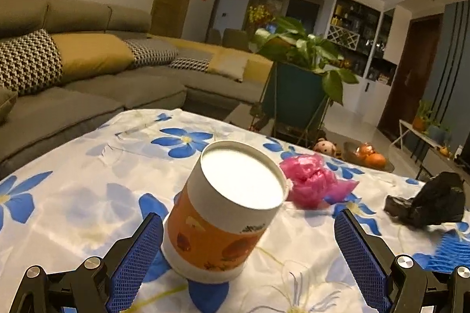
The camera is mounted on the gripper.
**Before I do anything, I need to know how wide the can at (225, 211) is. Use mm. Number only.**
53

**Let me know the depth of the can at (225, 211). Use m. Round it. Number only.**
0.11

